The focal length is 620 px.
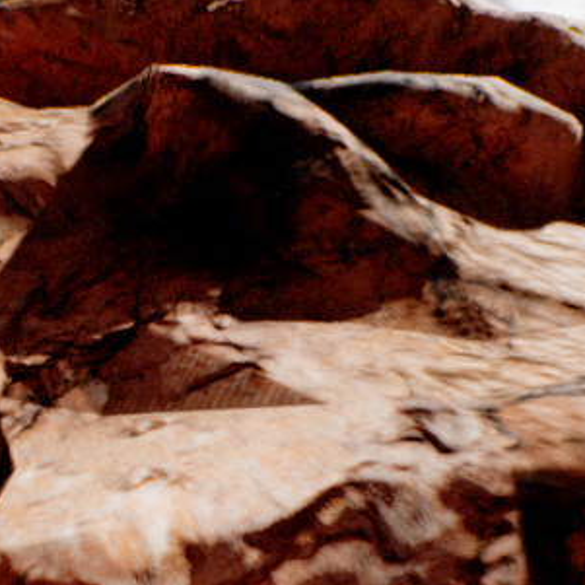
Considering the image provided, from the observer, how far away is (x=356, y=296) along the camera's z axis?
41.8ft

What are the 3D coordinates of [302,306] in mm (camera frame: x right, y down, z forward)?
(112, 336, 12594)

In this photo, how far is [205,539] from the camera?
6.62 m

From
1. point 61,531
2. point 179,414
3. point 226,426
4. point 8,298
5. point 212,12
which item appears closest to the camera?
point 61,531

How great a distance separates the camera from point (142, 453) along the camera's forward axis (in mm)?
8784

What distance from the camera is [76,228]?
1445 centimetres

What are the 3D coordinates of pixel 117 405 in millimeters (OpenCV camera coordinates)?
(-3167, 2025, 10776)

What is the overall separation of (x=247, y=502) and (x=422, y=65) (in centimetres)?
1596

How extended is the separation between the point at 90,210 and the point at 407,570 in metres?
11.4

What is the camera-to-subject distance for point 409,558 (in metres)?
7.02

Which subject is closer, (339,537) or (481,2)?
(339,537)

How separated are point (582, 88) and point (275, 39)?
28.2 feet

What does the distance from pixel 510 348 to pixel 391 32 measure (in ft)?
38.0

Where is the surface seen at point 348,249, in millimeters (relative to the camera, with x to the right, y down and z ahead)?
(1018, -751, 13477)

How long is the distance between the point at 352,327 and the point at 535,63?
1195 cm

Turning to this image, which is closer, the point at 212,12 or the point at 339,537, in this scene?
the point at 339,537

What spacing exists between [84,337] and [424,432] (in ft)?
21.2

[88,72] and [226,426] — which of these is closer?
[226,426]

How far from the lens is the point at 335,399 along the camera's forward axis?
385 inches

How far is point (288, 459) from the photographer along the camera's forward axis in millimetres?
8135

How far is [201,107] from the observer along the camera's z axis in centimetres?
1499

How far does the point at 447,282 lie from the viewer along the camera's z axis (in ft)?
42.5

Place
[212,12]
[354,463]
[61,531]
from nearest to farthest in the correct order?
1. [61,531]
2. [354,463]
3. [212,12]
